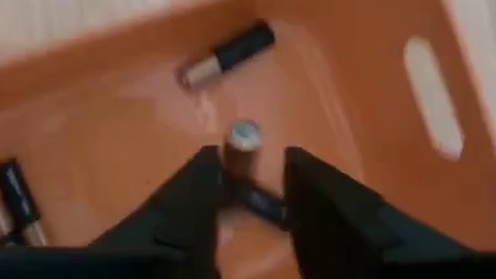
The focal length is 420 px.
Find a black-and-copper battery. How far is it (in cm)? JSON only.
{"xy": [253, 40], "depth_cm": 20.4}
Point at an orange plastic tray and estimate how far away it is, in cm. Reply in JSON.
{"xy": [84, 109], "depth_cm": 19.2}
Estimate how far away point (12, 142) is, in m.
0.184
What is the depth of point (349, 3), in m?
0.183
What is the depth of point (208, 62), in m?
0.200
